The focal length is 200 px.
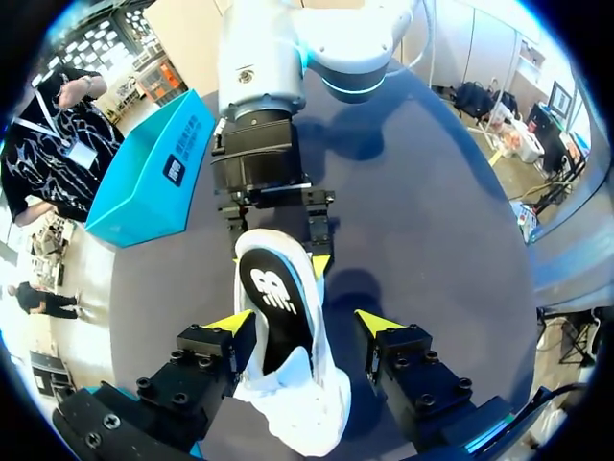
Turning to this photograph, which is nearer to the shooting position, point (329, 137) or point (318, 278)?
point (318, 278)

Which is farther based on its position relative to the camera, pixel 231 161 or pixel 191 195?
pixel 191 195

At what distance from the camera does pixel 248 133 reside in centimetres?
16.9

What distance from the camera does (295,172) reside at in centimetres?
17.4

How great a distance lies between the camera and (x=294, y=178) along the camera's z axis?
0.177m

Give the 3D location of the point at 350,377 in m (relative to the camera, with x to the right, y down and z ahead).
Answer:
(0.058, 0.183, 0.210)

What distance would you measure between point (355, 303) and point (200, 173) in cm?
42.2

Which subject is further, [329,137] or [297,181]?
[329,137]

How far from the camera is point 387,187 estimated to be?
0.299 metres

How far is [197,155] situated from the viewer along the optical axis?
40.8 cm

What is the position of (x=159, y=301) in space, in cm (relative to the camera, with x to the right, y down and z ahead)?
(-28.7, 12.9, 31.0)

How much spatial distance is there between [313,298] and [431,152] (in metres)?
0.341

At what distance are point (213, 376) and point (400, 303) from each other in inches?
9.45

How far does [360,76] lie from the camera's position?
0.593ft

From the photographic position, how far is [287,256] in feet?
0.597

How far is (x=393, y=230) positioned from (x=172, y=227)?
0.392 meters

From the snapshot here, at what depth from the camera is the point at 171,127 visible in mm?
311
